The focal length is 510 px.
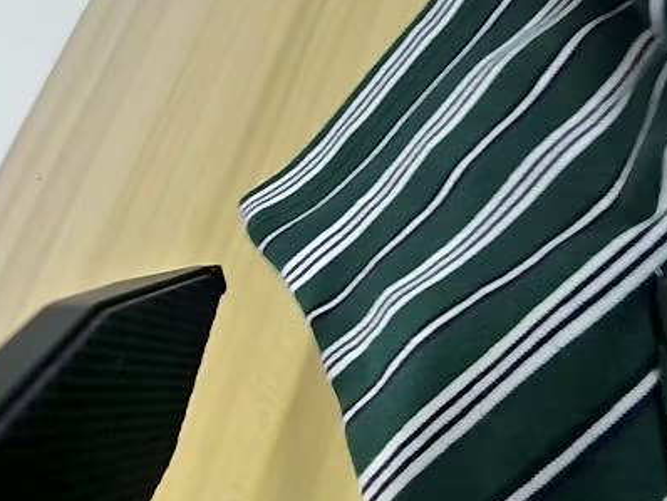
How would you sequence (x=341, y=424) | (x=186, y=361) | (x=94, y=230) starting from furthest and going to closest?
1. (x=94, y=230)
2. (x=341, y=424)
3. (x=186, y=361)

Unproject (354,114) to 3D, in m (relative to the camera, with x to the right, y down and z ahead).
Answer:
(0.008, -0.049, 0.182)

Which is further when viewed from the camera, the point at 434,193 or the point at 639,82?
the point at 434,193

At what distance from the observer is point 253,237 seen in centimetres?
19.8

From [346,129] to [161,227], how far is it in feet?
0.401

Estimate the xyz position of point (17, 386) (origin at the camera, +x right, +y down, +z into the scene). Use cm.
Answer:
(-3.3, 1.4, 6.1)

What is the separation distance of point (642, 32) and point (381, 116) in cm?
8.4

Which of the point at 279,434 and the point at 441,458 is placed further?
the point at 279,434

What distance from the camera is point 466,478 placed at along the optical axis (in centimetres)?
10.3

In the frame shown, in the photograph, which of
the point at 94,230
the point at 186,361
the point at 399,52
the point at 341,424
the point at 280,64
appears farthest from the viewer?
the point at 94,230

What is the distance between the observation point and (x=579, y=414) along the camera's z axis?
0.091 metres

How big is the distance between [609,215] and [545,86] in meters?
0.044

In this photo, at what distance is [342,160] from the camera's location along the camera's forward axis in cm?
17.7

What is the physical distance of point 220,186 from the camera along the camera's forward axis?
23.6 centimetres

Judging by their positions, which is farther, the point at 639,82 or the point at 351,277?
the point at 351,277

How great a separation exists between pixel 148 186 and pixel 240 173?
0.089 metres

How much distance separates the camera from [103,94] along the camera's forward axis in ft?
1.411

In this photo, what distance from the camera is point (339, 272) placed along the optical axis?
15.7 centimetres

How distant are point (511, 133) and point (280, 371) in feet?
0.320

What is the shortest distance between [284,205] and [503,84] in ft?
0.302

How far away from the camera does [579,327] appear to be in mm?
95

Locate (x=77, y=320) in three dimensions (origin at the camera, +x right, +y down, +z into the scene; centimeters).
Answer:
(-3.0, 0.8, 6.8)

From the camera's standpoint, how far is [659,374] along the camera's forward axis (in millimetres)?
83
